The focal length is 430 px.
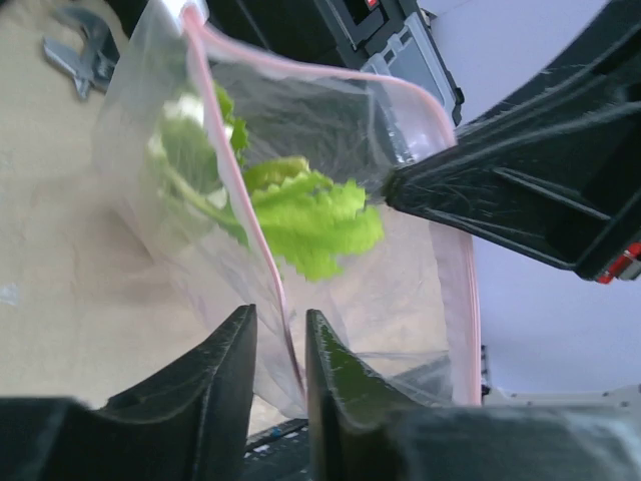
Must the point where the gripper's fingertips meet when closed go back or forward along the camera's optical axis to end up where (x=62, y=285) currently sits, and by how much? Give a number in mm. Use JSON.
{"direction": "forward", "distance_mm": 209}

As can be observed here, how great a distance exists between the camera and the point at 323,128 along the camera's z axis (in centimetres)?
14.9

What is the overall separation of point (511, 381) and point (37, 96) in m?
0.913

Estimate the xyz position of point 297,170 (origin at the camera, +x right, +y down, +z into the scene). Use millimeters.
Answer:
(-8, -24, 147)

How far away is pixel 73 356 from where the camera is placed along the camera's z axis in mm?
356

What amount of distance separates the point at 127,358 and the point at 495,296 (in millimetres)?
742

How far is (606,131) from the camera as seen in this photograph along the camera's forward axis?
0.150 m

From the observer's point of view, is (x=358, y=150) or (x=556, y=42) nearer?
(x=358, y=150)

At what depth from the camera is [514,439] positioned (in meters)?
0.032

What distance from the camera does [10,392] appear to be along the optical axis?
0.322 m

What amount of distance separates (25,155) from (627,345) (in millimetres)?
897

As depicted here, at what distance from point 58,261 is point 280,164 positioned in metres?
0.298

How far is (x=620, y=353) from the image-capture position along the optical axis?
0.751 meters

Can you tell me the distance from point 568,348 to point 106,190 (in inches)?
32.02

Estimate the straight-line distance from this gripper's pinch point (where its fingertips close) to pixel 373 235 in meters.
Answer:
0.043

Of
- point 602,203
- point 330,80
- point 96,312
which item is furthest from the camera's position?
point 96,312

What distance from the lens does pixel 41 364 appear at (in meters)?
0.338

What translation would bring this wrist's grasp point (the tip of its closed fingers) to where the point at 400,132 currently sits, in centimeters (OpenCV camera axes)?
(4.1, -6.2, 0.0)

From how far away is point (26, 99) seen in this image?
35.2cm

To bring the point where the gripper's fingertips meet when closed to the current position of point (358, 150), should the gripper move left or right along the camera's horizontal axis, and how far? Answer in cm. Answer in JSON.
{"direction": "right", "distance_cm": 2.7}

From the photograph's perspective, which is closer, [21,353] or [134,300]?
[21,353]

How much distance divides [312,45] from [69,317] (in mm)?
303

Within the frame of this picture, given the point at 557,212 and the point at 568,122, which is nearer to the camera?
the point at 568,122

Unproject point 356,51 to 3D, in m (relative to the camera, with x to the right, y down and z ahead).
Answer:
(0.028, -0.154, 0.353)

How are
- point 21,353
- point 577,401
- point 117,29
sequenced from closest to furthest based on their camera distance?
point 21,353
point 117,29
point 577,401

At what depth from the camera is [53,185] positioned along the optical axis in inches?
14.16

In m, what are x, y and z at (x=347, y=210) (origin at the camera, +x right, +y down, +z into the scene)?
(0.009, -0.010, 0.147)
